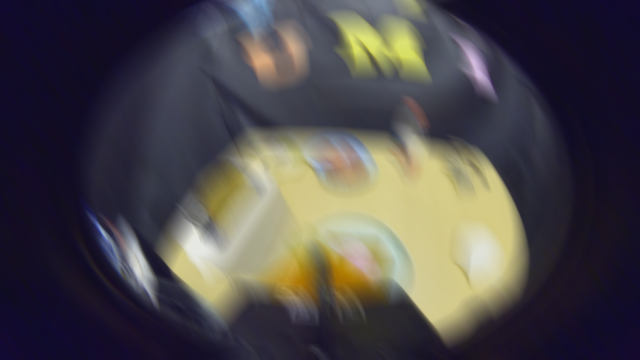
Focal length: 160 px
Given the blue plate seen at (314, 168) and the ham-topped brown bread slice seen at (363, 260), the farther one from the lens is the blue plate.
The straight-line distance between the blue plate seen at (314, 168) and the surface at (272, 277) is 38 cm.
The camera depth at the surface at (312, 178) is 50 cm.
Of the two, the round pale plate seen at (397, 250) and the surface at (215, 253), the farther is the round pale plate seen at (397, 250).
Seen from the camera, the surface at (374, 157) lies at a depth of 56 cm.
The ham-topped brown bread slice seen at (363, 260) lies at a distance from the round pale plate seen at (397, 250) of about 8 cm.
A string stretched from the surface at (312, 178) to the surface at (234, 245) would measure 35 cm.
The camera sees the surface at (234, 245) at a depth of 17 cm.
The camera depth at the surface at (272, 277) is 26 cm.
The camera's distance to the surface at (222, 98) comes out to 65 cm.
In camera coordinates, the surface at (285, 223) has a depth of 32 cm.
